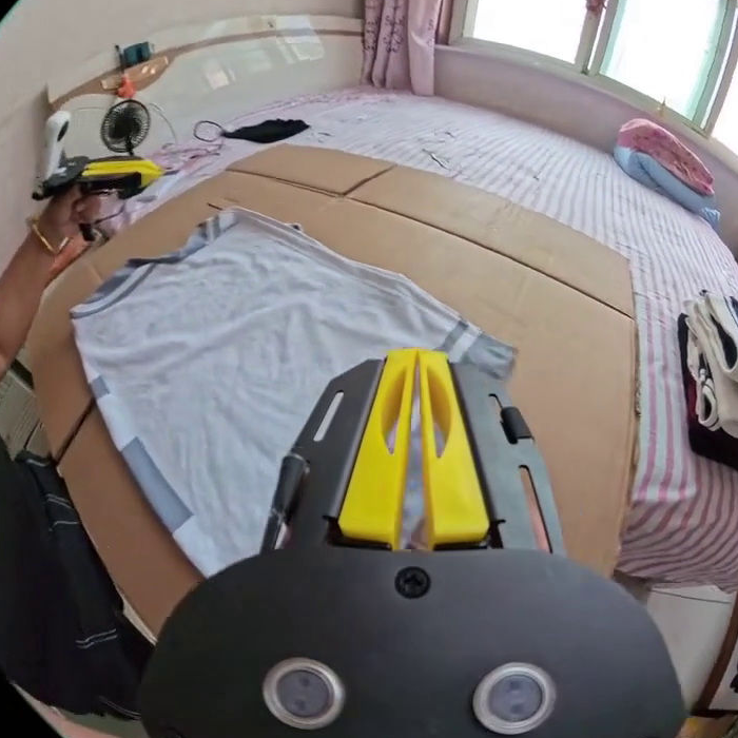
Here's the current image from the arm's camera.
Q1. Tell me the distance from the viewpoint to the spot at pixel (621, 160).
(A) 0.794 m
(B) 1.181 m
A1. (B) 1.181 m

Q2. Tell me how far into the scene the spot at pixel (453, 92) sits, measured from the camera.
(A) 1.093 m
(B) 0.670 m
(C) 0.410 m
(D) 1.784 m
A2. (D) 1.784 m

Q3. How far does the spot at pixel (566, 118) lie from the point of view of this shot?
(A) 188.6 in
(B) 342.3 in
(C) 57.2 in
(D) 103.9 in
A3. (C) 57.2 in

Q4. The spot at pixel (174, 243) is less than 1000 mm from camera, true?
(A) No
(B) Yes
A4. (B) Yes

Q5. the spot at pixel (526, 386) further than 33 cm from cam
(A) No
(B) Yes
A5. (B) Yes

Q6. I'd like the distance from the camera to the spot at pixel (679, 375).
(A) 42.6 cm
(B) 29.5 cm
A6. (A) 42.6 cm

